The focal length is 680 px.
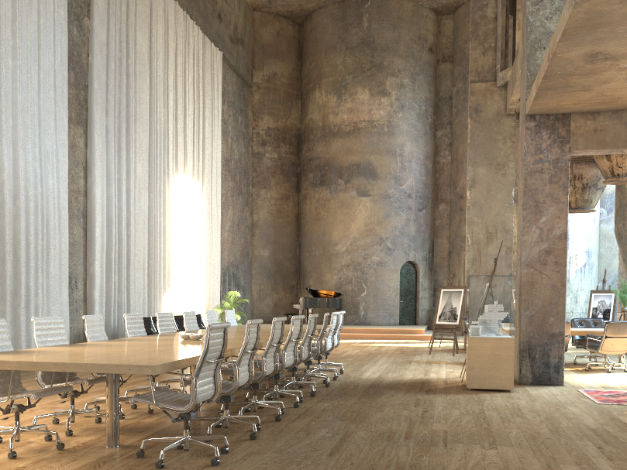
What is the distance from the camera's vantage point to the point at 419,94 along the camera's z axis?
24933 millimetres

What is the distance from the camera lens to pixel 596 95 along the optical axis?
9197 millimetres

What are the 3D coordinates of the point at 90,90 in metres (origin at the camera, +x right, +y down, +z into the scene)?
(-4.37, -2.80, 13.69)

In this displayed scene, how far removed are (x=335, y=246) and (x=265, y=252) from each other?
2.67 metres

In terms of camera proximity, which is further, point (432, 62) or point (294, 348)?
point (432, 62)

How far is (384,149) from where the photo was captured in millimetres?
24206

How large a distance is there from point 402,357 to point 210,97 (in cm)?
1011

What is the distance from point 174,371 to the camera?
36.1 ft

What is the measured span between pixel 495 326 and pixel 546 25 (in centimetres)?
1600

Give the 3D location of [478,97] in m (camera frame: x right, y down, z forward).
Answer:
(3.97, -3.26, 17.20)

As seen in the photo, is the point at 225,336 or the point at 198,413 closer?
the point at 225,336

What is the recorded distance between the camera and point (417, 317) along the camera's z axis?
2437cm

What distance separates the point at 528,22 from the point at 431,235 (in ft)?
50.0

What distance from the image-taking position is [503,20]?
56.1 ft

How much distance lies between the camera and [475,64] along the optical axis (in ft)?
57.0

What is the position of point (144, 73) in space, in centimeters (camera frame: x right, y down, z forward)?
(-384, -364, 1599)

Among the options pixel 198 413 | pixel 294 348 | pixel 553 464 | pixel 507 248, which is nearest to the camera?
pixel 553 464

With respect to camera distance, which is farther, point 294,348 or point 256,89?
point 256,89

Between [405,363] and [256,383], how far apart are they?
669 centimetres

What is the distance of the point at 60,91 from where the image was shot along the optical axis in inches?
490

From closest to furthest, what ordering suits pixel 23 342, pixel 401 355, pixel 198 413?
1. pixel 198 413
2. pixel 23 342
3. pixel 401 355

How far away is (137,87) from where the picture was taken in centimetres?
1559

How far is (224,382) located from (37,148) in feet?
24.0
